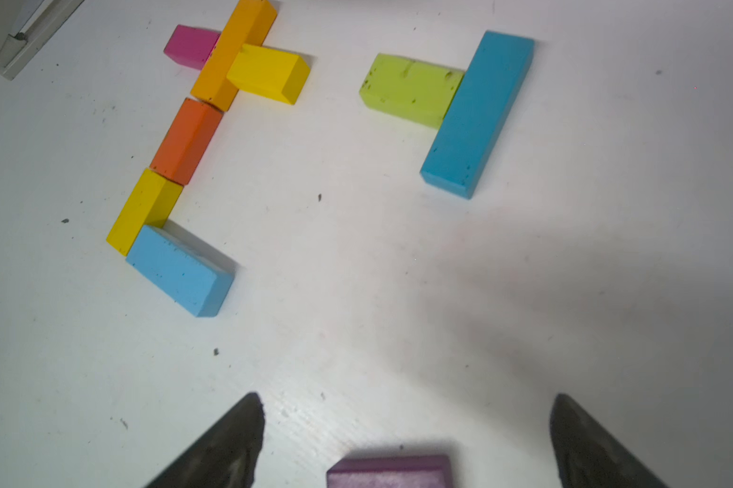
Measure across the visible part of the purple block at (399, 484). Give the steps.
Physical size ≈ 6.0 cm
Edge pixels: (326, 484), (452, 484)
Size in pixels = 452 - 326 = 126 px
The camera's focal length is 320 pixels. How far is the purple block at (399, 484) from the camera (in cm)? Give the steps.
Distance = focal length · physical size / size in pixels = 320 · 6.0 / 126 = 15.2 cm
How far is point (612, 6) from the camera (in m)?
0.182
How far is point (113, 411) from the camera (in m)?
0.219
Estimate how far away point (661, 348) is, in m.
0.138
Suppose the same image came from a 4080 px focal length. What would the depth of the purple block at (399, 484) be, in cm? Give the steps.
Distance = focal length · physical size / size in pixels = 4080 · 6.0 / 126 = 194.3 cm
